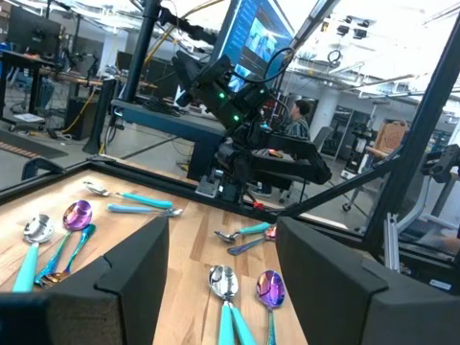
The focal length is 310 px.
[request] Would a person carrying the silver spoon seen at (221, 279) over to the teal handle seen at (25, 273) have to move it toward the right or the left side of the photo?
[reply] Left
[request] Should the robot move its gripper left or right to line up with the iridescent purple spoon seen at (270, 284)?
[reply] Right
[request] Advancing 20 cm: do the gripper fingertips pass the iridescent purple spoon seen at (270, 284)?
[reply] No
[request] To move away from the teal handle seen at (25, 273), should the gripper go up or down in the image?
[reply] Up
